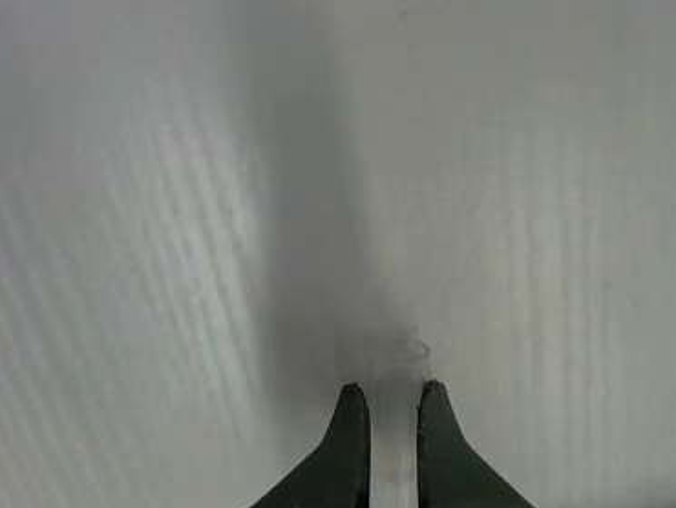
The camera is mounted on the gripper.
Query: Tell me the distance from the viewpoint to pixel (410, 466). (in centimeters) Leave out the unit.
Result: 9.8
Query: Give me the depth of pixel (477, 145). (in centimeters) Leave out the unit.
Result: 13.2
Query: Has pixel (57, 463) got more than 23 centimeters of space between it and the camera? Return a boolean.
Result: false
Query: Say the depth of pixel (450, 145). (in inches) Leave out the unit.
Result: 5.2
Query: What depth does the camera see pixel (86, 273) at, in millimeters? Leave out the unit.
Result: 140
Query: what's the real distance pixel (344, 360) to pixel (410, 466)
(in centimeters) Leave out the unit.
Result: 5.0
